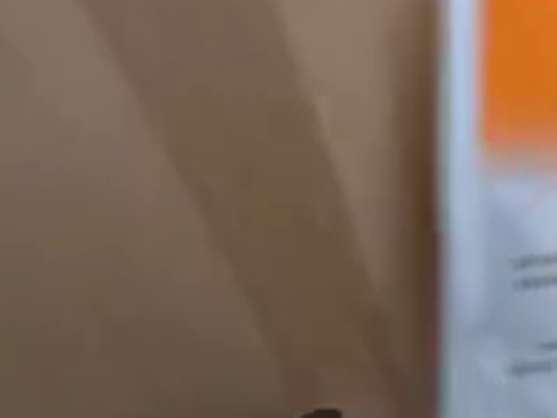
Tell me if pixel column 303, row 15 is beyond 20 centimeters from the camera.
no

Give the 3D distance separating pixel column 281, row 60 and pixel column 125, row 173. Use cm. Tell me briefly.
About 2.1 centimeters apart.

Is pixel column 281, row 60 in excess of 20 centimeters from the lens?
no

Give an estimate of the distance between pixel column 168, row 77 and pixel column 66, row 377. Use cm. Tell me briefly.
I'd say 3.3 centimeters.

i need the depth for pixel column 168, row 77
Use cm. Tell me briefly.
Depth: 9.7 centimeters.

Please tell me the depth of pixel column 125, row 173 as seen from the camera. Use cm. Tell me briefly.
9.8 centimeters.

